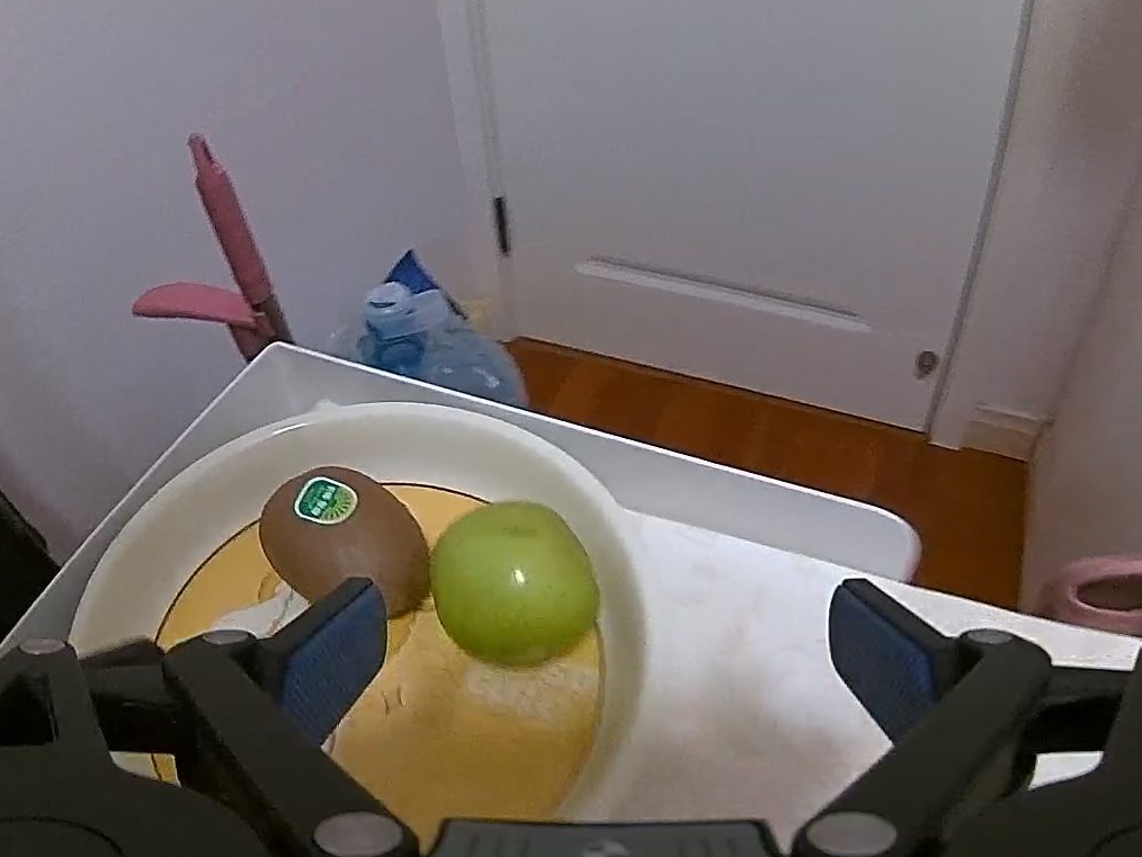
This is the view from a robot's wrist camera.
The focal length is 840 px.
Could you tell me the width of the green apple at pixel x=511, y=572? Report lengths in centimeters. 4.9
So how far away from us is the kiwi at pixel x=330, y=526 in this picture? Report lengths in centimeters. 26.4
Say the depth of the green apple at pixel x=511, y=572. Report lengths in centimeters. 24.0
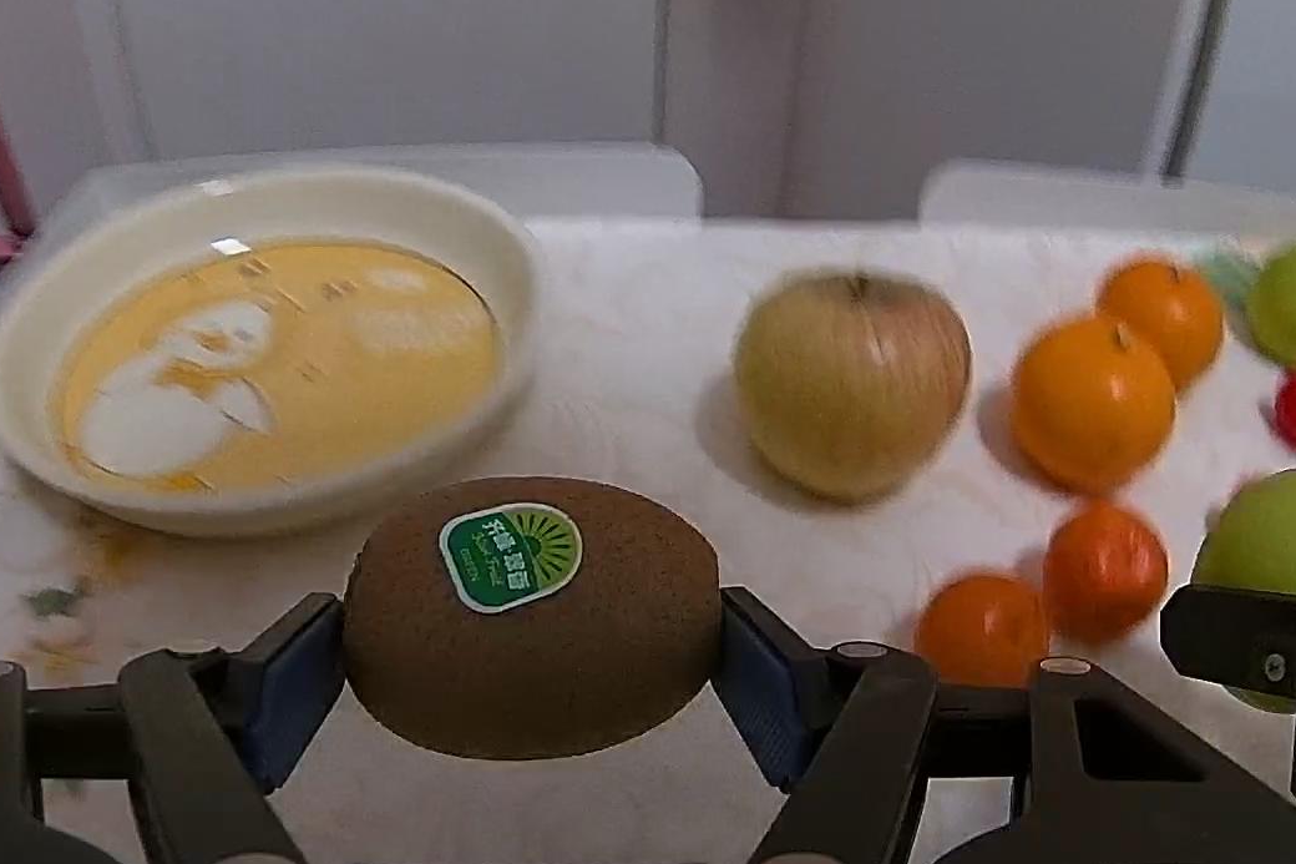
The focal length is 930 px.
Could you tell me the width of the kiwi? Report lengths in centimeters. 5.3
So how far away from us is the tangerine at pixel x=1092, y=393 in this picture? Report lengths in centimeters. 24.9
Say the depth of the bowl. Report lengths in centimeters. 36.9
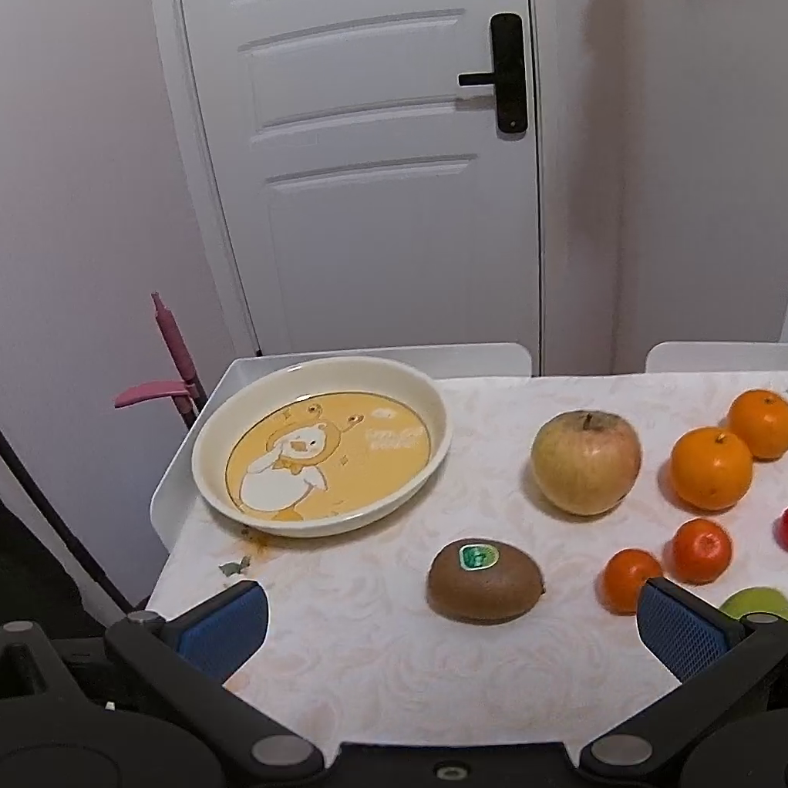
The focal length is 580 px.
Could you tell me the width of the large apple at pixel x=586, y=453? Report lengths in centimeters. 6.9
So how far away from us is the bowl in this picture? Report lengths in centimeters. 44.7
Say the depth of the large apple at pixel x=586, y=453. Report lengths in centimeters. 34.4
